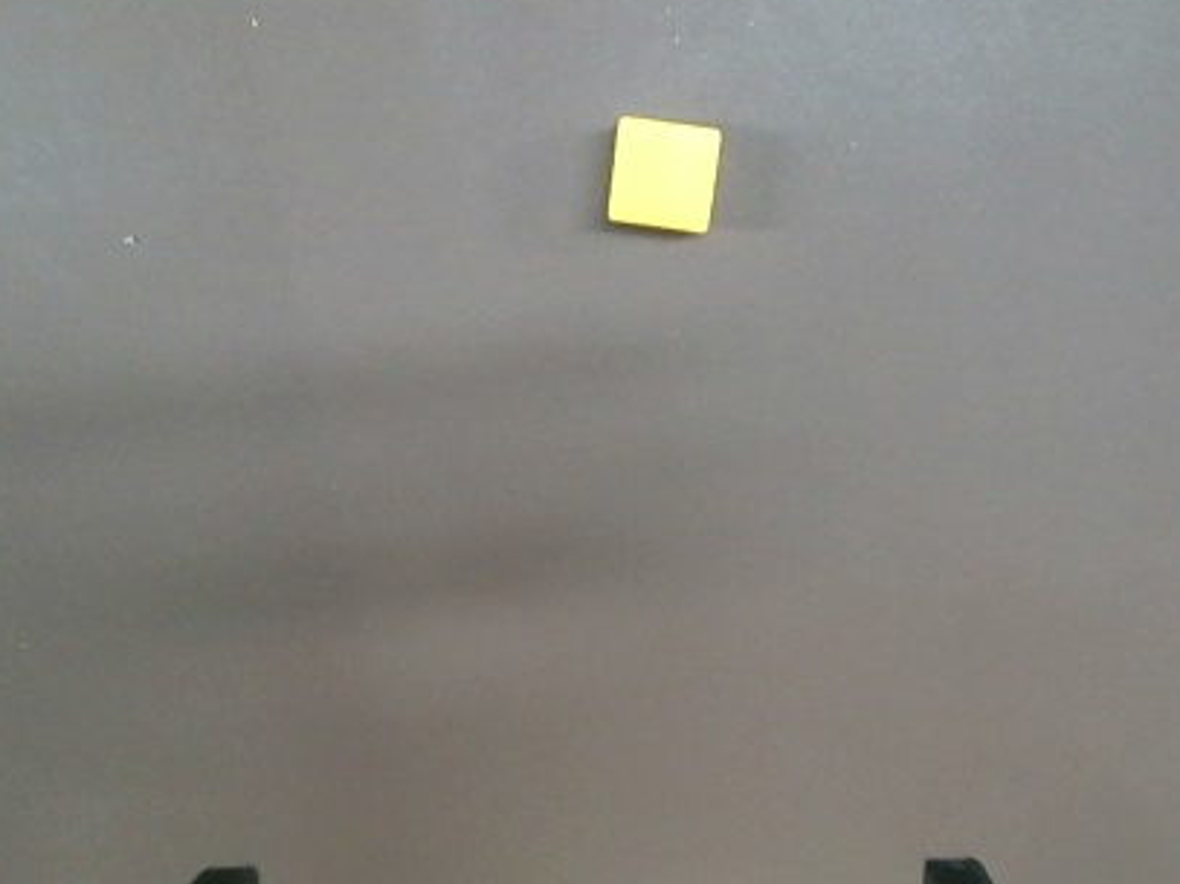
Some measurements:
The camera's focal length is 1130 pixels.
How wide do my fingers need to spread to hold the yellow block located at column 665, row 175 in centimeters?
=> about 5 centimetres
